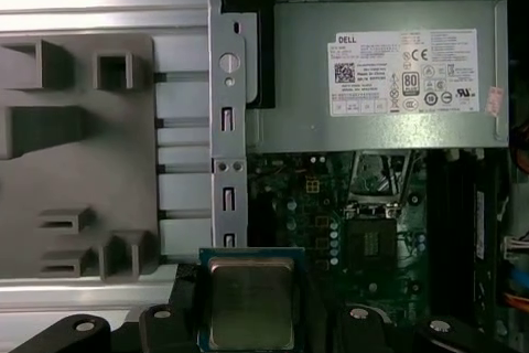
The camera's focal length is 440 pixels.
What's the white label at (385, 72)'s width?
Approximately 4.1 centimetres.

